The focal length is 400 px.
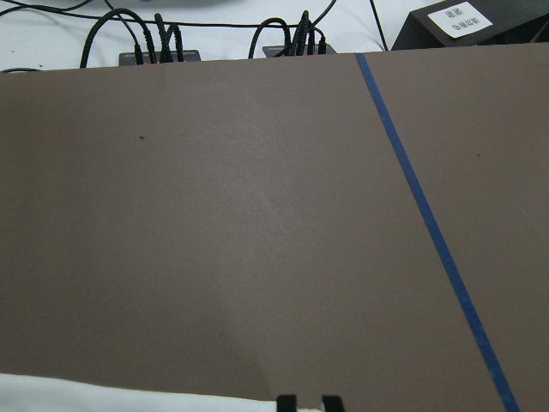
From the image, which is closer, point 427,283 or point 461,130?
point 427,283

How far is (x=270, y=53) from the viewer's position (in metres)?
0.51

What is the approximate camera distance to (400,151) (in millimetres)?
351

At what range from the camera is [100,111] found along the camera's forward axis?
0.32m

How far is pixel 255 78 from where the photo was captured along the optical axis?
0.37 m

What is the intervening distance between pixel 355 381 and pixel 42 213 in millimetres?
239

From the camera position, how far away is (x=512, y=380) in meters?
0.27

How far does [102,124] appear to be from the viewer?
317 millimetres

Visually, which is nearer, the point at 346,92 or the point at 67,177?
the point at 67,177

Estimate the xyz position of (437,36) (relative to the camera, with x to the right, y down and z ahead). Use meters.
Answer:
(0.201, -0.210, 0.494)

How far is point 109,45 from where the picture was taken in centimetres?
49.6

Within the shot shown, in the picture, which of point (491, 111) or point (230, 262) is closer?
point (230, 262)

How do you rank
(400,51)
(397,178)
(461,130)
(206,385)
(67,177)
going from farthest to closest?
(400,51)
(461,130)
(397,178)
(67,177)
(206,385)

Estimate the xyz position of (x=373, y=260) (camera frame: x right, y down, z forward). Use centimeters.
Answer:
(7.3, 4.2, 29.7)

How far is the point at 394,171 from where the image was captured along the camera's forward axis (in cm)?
34.0

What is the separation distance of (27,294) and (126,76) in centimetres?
19.5

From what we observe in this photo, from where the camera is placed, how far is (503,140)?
0.38 meters

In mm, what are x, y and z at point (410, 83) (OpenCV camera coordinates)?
(134, -120, 394)

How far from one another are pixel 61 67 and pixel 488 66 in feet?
1.59

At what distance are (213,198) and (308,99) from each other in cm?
13.5

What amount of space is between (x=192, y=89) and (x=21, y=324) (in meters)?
0.22

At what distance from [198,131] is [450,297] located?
0.23m

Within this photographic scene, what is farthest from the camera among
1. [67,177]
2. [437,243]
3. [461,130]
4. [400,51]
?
[400,51]
